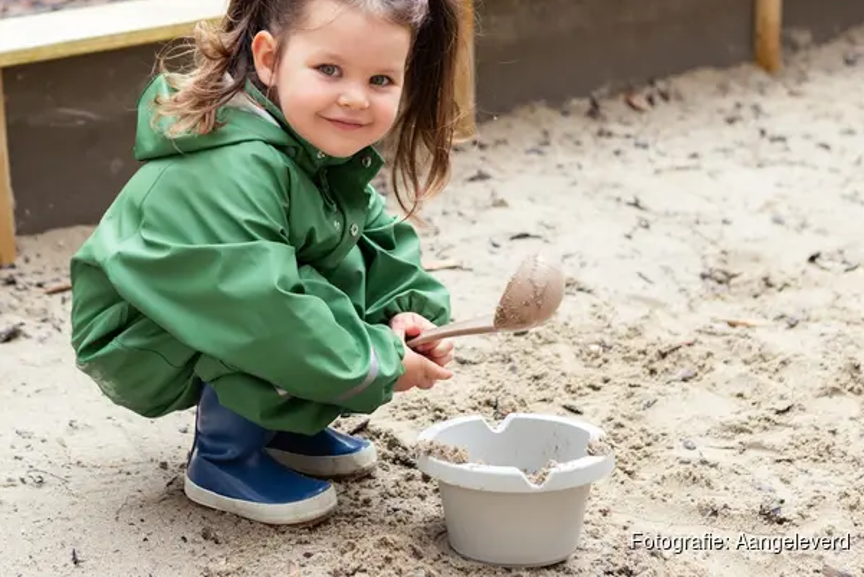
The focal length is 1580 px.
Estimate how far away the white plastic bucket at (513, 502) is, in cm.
214.5
